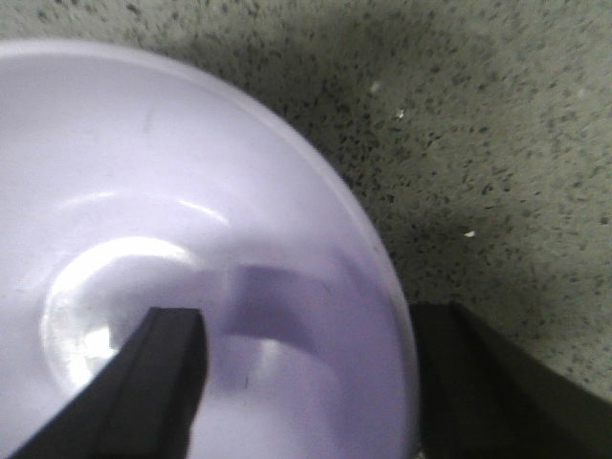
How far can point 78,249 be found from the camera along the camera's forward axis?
6.05 inches

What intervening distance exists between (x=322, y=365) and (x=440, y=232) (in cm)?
5.8

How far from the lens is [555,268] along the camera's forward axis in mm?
155

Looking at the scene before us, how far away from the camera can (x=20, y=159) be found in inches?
4.73

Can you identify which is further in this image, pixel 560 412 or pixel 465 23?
pixel 465 23

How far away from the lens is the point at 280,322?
0.14 m

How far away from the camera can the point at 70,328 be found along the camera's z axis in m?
0.16

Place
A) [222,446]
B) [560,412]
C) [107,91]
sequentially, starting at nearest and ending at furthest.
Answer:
[560,412] → [107,91] → [222,446]

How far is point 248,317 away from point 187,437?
5.4cm

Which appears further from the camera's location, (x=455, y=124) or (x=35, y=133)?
(x=455, y=124)

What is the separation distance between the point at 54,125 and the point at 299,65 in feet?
0.24

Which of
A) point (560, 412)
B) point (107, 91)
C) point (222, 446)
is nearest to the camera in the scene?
point (560, 412)

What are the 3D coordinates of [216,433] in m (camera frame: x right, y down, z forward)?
(-0.026, 0.065, 0.140)

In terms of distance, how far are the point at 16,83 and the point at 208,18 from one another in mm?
68

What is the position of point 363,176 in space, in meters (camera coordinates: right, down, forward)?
(0.019, -0.012, 0.151)

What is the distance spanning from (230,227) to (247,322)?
0.100ft

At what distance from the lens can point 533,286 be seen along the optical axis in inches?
6.11

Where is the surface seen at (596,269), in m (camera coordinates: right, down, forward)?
(0.095, 0.018, 0.156)

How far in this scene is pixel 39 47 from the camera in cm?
8.6

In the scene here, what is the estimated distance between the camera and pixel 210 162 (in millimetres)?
119

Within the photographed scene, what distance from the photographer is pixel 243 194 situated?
12.5 cm

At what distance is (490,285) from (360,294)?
6.9 centimetres
